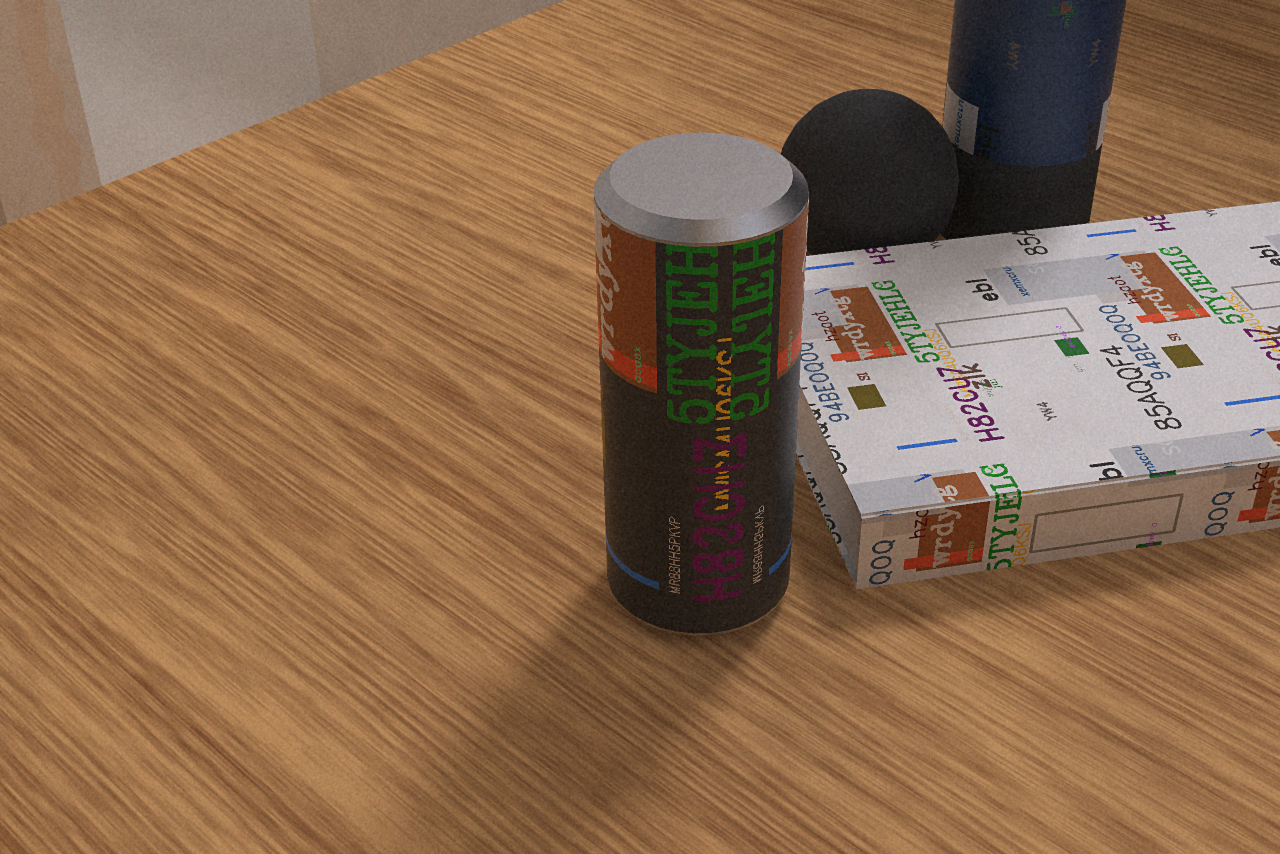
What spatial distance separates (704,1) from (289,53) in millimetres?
2342

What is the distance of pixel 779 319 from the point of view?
0.413 metres

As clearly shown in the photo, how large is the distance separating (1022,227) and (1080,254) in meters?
0.046

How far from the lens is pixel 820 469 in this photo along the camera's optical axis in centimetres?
51.7

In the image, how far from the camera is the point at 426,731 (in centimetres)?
44.4

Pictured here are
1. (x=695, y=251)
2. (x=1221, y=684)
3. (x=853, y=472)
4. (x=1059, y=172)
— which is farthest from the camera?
(x=1059, y=172)

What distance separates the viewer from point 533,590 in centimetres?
48.8

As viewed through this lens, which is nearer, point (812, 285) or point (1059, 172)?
point (812, 285)

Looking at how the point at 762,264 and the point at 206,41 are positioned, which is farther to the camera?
the point at 206,41

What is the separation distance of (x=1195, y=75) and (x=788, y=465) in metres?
0.415

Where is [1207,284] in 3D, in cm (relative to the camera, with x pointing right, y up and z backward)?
(19.2, 4.8, -56.5)

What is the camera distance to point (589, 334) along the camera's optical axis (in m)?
0.597

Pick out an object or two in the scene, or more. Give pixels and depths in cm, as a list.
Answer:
- ball (873, 171): 58.2 cm

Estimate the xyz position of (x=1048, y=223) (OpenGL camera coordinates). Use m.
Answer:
(0.153, 0.076, -0.624)

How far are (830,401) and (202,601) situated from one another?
197mm

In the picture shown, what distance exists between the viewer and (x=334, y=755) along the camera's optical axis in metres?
0.438

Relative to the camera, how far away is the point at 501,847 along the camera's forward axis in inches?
16.24

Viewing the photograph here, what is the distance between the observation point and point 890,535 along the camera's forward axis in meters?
0.476
